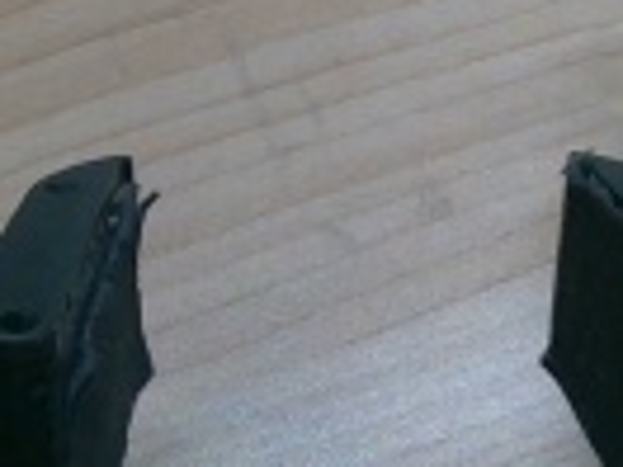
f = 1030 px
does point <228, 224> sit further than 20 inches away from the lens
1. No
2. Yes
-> 1
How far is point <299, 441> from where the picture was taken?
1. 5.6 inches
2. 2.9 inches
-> 1
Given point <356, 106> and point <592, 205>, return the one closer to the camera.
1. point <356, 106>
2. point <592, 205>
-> 2
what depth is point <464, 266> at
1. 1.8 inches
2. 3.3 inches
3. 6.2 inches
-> 3
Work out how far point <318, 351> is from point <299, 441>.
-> 0.5 inches
